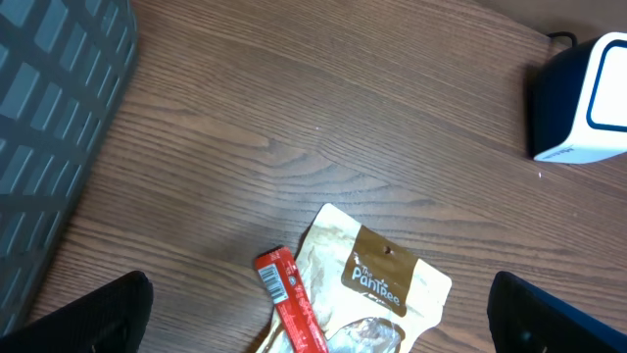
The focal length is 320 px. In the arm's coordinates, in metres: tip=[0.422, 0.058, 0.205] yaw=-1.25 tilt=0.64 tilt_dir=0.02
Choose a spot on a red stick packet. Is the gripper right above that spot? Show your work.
Red stick packet: at (275, 265)
Spot straight below the gripper: (265, 246)
Offset right in the picture ~ 0.009 m
Offset up in the picture ~ -0.015 m
Picture right, in the arm's axes = (cos(yaw), sin(yaw)) = (cos(-1.25), sin(-1.25)) = (0.315, -0.949)
Picture up, in the arm's axes = (-sin(yaw), cos(yaw)) = (0.949, 0.315)
Move = offset right * picture right + offset up * picture up = 0.009 * (0.315, -0.949) + (-0.015) * (0.949, 0.315) = (-0.011, -0.013) m
Target = tip + move = (0.422, 0.058) + (-0.011, -0.013) = (0.411, 0.045) m
Length of the move = sqrt((-0.011)**2 + (-0.013)**2) = 0.017 m
Lined up (within 0.02 m)? 0.017 < 0.02, so yes
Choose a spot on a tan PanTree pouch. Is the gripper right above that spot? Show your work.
Tan PanTree pouch: at (377, 290)
Spot straight below the gripper: (265, 246)
Offset right in the picture ~ 0.100 m
Offset up in the picture ~ -0.038 m
Picture right, in the arm's axes = (cos(yaw), sin(yaw)) = (cos(-1.25), sin(-1.25)) = (0.315, -0.949)
Picture up, in the arm's axes = (-sin(yaw), cos(yaw)) = (0.949, 0.315)
Move = offset right * picture right + offset up * picture up = 0.100 * (0.315, -0.949) + (-0.038) * (0.949, 0.315) = (-0.005, -0.107) m
Target = tip + move = (0.422, 0.058) + (-0.005, -0.107) = (0.417, -0.049) m
Length of the move = sqrt((-0.005)**2 + (-0.107)**2) = 0.107 m
Lined up (within 0.02 m)? 0.107 >= 0.02, so no
